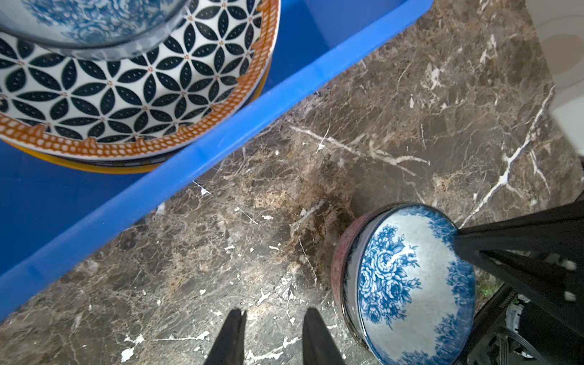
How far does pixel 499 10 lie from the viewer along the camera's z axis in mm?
344

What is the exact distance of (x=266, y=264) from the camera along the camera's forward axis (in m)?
0.216

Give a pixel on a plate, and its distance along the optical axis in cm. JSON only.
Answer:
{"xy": [118, 95], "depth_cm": 14.9}

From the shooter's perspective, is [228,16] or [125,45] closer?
[125,45]

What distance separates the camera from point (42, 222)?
0.496 feet

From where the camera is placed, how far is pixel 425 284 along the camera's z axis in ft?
0.737

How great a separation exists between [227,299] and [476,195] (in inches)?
12.50

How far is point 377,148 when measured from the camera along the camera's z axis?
266 millimetres

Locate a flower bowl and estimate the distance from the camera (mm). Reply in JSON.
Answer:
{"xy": [92, 5], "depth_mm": 137}

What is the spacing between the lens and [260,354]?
211 millimetres

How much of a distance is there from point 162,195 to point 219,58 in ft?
0.366

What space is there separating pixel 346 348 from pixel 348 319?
91mm

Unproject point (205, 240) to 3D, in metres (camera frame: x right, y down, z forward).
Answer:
(-0.074, 0.046, 0.197)

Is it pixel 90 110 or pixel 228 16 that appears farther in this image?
pixel 228 16

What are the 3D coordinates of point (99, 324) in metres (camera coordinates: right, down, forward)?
(-0.145, 0.100, 0.167)

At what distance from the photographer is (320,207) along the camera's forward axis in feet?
0.782

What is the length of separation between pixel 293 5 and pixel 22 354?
0.334 meters

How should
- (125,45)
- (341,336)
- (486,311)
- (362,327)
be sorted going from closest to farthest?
(125,45) → (362,327) → (341,336) → (486,311)

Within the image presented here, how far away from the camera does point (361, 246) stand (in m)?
0.177
